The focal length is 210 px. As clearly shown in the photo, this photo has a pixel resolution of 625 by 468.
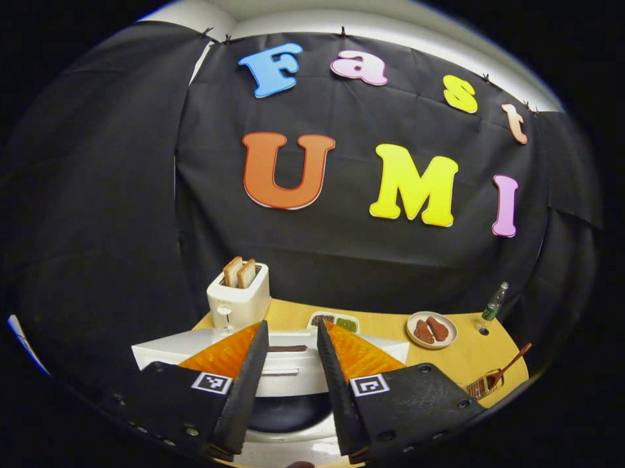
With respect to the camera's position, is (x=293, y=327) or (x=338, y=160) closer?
(x=293, y=327)

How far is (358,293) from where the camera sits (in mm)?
718

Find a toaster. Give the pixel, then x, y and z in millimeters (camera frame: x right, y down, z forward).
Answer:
(238, 295), at (-161, 153, 417)

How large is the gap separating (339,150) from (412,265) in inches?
20.47

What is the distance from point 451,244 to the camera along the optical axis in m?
0.662

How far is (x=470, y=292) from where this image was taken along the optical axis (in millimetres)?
687

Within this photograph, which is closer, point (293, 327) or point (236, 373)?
point (236, 373)

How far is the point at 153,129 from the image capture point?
445mm

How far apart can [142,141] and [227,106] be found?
0.334m

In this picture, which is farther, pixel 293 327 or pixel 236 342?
pixel 293 327

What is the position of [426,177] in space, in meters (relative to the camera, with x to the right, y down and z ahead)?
(0.399, -0.224, 0.626)

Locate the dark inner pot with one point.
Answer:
(290, 413)

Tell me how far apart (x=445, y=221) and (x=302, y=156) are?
1.872 feet

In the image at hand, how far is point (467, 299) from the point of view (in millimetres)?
700

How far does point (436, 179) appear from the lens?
0.622 m

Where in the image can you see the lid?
[284,355]

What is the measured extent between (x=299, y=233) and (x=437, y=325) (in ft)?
1.930

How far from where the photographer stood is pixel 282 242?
67.8 cm

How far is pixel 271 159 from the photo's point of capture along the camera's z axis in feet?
2.058

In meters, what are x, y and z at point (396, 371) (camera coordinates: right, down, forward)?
(0.036, 0.066, 0.064)
